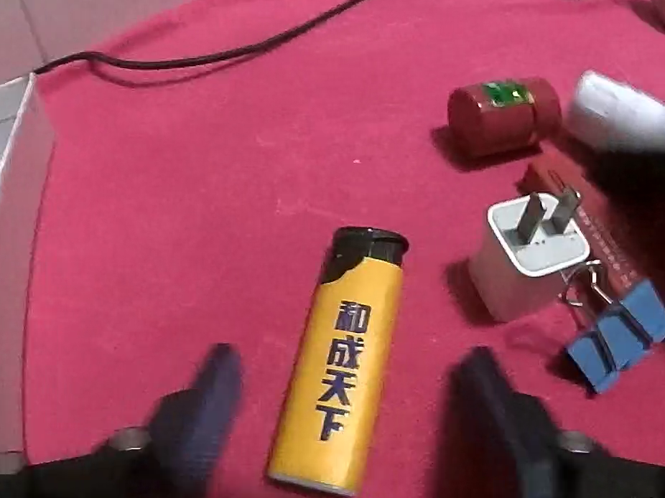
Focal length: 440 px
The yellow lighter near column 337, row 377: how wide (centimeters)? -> Maybe 2 cm.
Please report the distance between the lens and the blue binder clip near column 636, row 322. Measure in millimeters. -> The camera is 107 mm from the blue binder clip near column 636, row 322.
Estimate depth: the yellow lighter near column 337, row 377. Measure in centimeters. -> Somewhere near 11 cm.
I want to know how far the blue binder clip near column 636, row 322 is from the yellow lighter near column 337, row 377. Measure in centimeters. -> approx 9 cm
